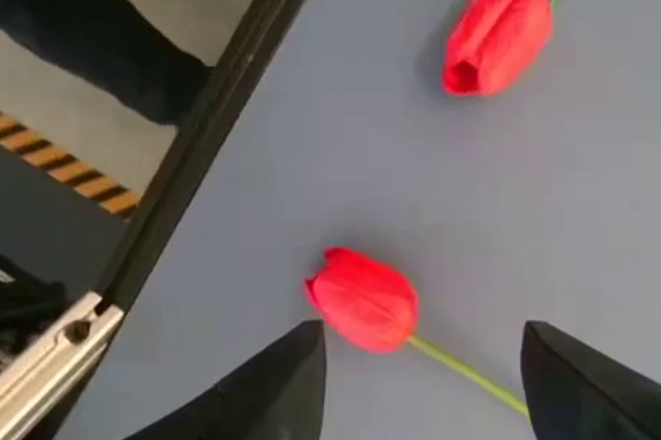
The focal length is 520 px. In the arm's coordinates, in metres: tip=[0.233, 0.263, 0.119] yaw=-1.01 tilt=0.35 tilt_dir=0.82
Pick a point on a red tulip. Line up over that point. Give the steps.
Red tulip: at (365, 301)
Going straight down, the gripper lands at: (427, 292)
Error right in the picture ~ -0.024 m
Error up in the picture ~ -0.001 m
Picture right, in the arm's axes = (cos(yaw), sin(yaw)) = (cos(-1.01), sin(-1.01)) = (0.532, -0.847)
Picture up, in the arm's axes = (-sin(yaw), cos(yaw)) = (0.847, 0.532)
Move = error right * picture right + error up * picture up = -0.024 * (0.532, -0.847) + (-0.001) * (0.847, 0.532) = (-0.014, 0.020) m
Target = tip + move = (0.233, 0.263) + (-0.014, 0.020) = (0.219, 0.283) m
Distance to move = sqrt((-0.014)**2 + 0.020**2) = 0.024 m
Lined up before moving (within 0.02 m)? 0.024 >= 0.02, so no
